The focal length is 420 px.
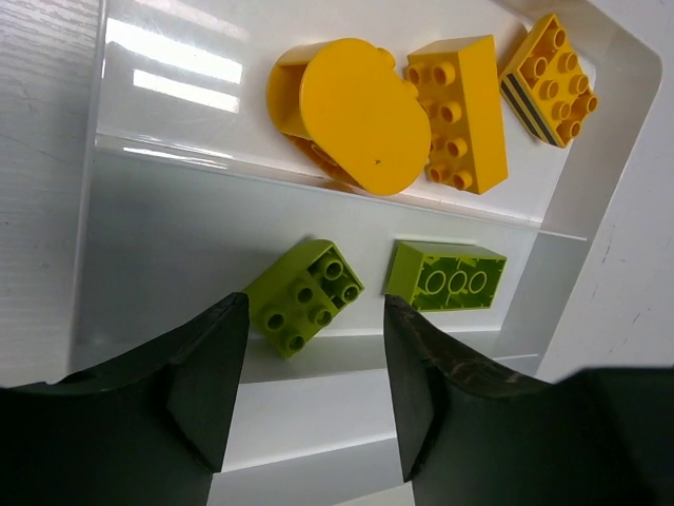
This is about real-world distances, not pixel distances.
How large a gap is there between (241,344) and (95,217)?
0.225 ft

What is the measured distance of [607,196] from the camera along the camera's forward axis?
23.9cm

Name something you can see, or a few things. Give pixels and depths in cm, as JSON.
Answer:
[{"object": "striped brick", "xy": [548, 79], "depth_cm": 20.0}, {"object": "long brick", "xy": [457, 113], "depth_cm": 17.0}]

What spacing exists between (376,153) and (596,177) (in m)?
0.168

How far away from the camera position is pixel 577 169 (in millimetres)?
254

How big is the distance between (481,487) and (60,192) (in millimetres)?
149

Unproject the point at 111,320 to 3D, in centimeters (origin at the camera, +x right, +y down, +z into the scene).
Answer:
(-8.5, 2.5, 16.0)

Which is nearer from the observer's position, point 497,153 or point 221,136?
point 221,136

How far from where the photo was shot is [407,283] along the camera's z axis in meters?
0.206

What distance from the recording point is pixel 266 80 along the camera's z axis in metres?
0.156

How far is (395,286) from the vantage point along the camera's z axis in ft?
0.699

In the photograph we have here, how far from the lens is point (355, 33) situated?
166mm

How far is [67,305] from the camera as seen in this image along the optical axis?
0.152 metres

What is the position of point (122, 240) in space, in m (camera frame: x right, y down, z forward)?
(-0.076, -0.006, 0.152)

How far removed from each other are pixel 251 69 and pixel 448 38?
0.096 metres

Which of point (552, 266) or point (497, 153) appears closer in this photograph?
point (497, 153)

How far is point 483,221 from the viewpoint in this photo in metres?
0.242

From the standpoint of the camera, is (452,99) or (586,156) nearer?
(452,99)
